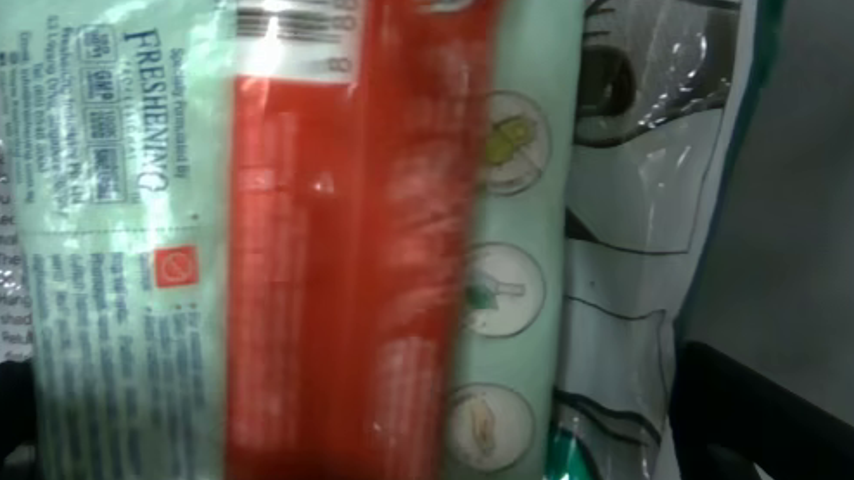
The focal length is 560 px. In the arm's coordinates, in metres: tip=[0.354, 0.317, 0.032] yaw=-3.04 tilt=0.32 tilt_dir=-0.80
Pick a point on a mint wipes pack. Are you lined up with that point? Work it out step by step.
Mint wipes pack: at (111, 30)
Spot straight below the gripper: (373, 377)
Error right in the picture ≈ -0.032 m
Error up in the picture ≈ 0.057 m
Picture right, in the arm's axes = (cos(yaw), sin(yaw)) = (cos(-3.04), sin(-3.04)) = (-0.995, -0.101)
Picture up, in the arm's axes = (-sin(yaw), cos(yaw)) = (0.101, -0.995)
Move = error right × picture right + error up × picture up = -0.032 × (-0.995, -0.101) + 0.057 × (0.101, -0.995) = (0.038, -0.053) m
Target = tip + move = (0.354, 0.317) + (0.038, -0.053) = (0.392, 0.264) m
Distance to move = √(0.038² + (-0.053)²) = 0.065 m
Lined up (within 0.02 m)? 0.065 ≥ 0.02, so no
